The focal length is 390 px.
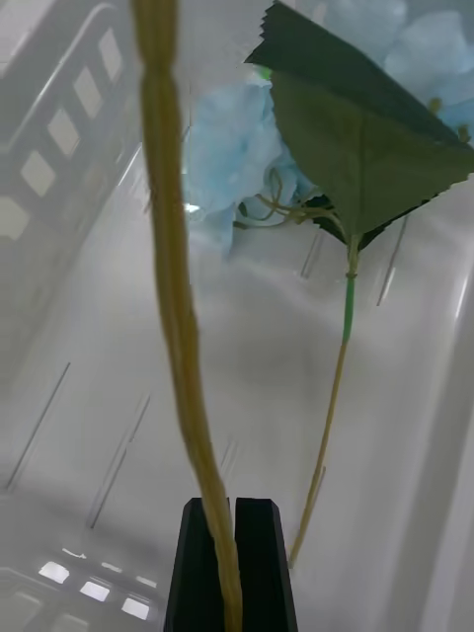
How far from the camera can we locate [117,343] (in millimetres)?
230

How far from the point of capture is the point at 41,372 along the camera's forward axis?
0.731ft

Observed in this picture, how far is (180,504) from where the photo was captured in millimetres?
211

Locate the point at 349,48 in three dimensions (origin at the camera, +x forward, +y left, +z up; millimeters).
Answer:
(127, -38, 89)

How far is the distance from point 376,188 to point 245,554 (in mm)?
149

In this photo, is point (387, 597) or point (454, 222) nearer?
point (387, 597)

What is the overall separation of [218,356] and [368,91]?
0.154 metres

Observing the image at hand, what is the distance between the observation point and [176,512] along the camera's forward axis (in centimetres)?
21.0

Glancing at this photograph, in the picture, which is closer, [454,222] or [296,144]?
[296,144]

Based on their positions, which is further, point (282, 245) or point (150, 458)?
point (282, 245)

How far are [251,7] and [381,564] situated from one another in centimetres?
39.2

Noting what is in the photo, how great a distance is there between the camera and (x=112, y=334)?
0.757 feet

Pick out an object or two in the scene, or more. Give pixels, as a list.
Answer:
- blue flower (238,148)

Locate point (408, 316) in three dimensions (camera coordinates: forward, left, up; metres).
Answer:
(0.242, -0.109, 0.000)

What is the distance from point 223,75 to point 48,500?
0.966 ft

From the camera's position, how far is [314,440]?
0.731 ft

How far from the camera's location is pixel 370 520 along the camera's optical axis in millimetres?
214

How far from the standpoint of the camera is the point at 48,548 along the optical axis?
0.660 feet
